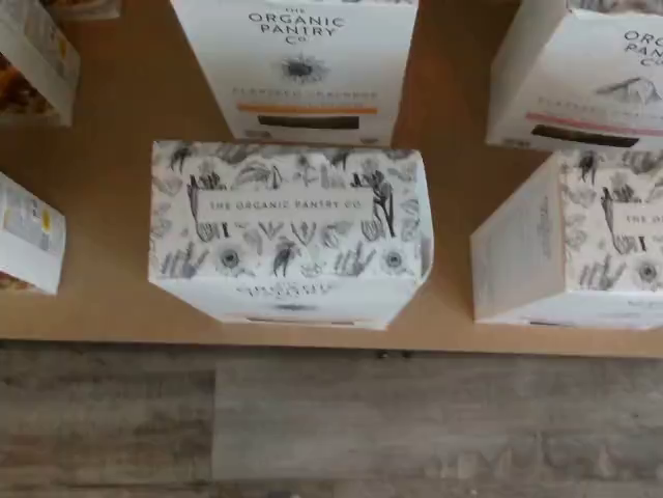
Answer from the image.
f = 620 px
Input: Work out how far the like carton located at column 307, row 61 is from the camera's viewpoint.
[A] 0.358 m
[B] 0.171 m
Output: A
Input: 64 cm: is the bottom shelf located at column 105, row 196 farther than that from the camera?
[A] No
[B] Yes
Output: A
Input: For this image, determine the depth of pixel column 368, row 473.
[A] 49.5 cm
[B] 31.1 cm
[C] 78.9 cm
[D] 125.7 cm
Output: A
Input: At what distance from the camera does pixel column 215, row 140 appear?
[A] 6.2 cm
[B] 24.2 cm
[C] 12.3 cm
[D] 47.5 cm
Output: D
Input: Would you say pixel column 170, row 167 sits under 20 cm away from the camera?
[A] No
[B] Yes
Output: A
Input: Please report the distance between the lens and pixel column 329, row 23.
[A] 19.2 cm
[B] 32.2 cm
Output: B
